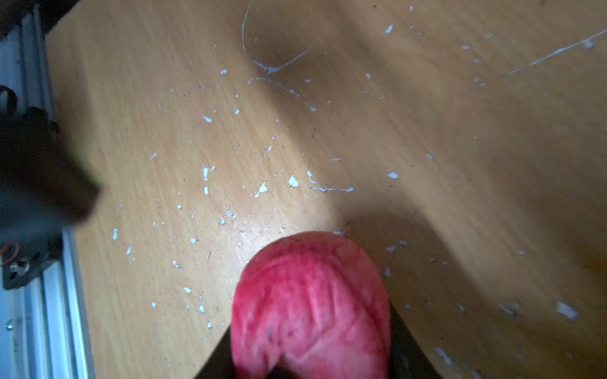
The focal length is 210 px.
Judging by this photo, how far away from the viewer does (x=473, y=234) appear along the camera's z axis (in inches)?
4.83

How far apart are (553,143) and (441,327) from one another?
11.6 centimetres

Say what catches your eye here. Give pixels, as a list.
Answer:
- red apple (312, 305)

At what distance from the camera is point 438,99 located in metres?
0.14

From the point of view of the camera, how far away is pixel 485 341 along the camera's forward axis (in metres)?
0.11

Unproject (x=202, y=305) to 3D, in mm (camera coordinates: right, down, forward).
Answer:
(-82, 85, 165)

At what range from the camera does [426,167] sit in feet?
0.45

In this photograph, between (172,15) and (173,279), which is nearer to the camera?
(173,279)

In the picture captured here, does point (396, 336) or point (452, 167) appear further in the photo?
point (452, 167)

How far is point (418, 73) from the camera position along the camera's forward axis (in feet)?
0.49

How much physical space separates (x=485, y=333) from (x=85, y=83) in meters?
0.46

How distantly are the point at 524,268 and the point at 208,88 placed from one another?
26.7 centimetres

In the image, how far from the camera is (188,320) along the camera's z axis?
16.6cm

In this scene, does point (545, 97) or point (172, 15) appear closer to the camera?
point (545, 97)

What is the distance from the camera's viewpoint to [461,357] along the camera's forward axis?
11.4 centimetres

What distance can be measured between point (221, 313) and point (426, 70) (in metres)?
0.22

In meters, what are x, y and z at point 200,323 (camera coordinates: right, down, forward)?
(-0.082, 0.097, 0.162)

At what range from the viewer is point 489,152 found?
0.421 ft
